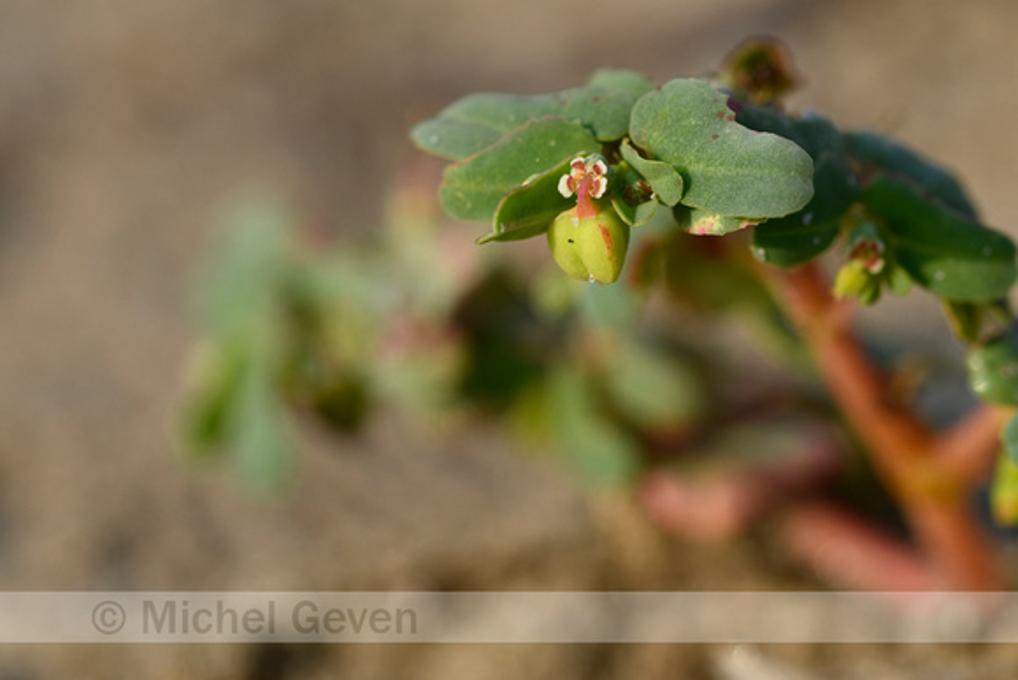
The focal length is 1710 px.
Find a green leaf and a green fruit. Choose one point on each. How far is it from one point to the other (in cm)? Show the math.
Green leaf: pixel (520, 111), depth ~ 8.4 cm
Green fruit: pixel (590, 245), depth ~ 7.7 cm
Offset across the image ~ 0.8 cm
Depth offset = 8.4 - 7.7 = 0.7 cm
Straight-line distance = sqrt(offset across the image**2 + depth offset**2) = sqrt(0.8**2 + 0.7**2) = 1.1 cm
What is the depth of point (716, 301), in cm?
12.2
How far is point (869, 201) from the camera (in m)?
0.088
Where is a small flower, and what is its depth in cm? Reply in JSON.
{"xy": [585, 180], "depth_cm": 7.8}
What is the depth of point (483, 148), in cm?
8.3
